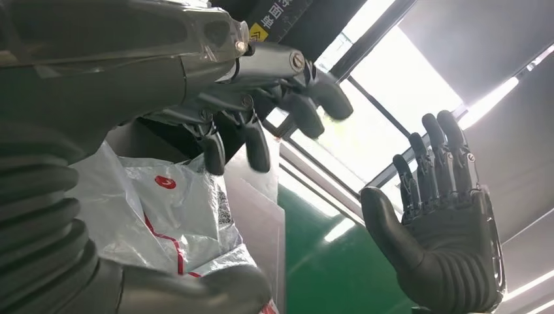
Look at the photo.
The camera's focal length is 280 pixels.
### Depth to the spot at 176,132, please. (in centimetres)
35.6 centimetres from the camera.

